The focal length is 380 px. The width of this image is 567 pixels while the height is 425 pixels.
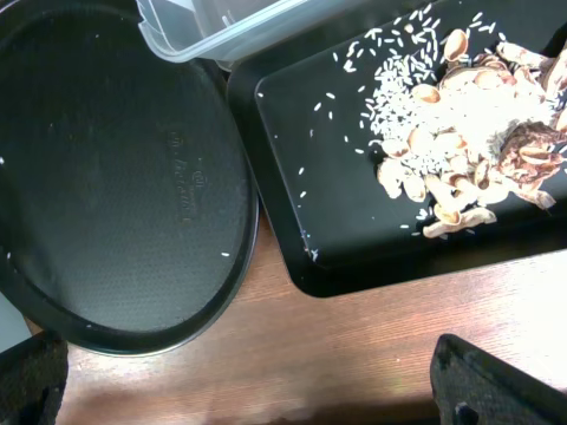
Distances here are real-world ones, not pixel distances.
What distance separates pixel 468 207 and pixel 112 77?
31.6 centimetres

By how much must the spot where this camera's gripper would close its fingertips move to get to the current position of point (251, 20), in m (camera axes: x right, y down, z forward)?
(-0.008, -0.136, 0.106)

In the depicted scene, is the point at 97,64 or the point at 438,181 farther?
the point at 97,64

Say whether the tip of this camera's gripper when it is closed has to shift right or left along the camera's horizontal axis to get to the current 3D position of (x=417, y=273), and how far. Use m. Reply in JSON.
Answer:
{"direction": "right", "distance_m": 0.107}

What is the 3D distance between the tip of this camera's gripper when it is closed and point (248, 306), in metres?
0.278

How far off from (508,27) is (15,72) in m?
0.423

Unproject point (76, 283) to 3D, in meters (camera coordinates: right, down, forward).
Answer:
(-0.231, 0.080, 0.406)

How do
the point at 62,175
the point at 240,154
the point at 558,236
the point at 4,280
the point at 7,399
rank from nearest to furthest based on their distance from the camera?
the point at 7,399, the point at 558,236, the point at 240,154, the point at 62,175, the point at 4,280

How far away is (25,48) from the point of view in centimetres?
34.7

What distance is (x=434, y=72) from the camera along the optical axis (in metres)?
0.279

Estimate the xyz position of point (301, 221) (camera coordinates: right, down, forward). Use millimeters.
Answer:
(15, 7, 329)

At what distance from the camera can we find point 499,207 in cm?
29.0

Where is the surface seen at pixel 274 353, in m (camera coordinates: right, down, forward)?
(-0.009, 0.136, 0.372)

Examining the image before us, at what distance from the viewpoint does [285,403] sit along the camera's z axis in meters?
0.383

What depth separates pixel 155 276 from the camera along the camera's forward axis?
37.8cm

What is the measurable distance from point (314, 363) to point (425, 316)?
0.110m

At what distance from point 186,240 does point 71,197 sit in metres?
0.135

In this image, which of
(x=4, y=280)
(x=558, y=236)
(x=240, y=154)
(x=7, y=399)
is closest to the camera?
(x=7, y=399)

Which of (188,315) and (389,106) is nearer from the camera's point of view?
(389,106)

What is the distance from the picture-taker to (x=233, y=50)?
0.783 ft

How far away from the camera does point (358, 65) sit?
0.289m

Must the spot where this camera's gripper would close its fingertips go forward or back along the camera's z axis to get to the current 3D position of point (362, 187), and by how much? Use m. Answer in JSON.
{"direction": "forward", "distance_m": 0.217}

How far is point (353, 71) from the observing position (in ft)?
0.954

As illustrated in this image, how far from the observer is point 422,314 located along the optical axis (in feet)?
1.080

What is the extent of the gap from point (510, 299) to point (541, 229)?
2.39 inches

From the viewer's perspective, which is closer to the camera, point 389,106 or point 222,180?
point 389,106

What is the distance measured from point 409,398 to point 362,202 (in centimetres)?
18.3
